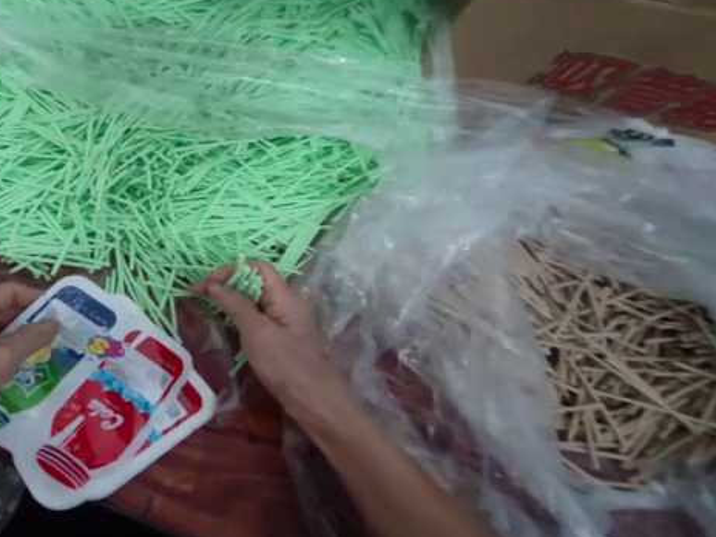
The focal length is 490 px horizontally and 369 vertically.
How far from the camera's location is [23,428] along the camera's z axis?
0.294m

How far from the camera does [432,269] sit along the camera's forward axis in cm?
43.8

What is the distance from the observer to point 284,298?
36.4 cm

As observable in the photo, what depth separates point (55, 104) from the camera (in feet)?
1.140

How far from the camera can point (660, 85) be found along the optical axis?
27.43 inches

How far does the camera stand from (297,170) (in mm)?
468

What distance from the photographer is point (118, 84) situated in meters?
0.360

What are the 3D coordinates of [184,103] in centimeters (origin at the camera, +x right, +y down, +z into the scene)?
(-13.3, -18.1, 37.8)

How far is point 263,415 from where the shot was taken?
0.398 m

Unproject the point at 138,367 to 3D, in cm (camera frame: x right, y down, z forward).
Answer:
(-14.6, 9.7, 34.4)

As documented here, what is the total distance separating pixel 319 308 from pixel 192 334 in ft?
0.348

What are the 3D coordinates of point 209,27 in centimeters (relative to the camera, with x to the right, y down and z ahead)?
(-11.5, -28.8, 39.0)

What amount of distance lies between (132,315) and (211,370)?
0.260ft

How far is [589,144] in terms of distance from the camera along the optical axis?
2.043ft
